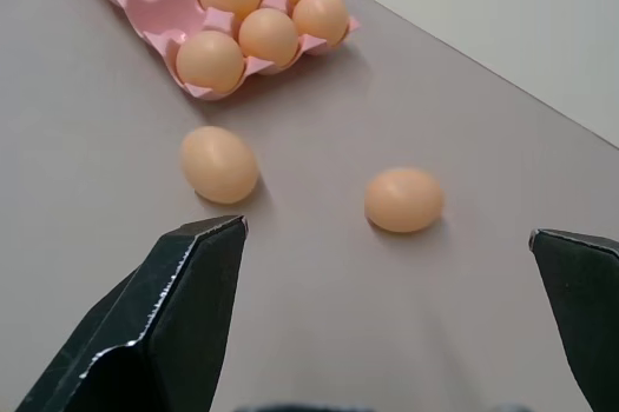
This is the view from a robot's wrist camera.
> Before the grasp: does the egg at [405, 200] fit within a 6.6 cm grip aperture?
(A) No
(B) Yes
B
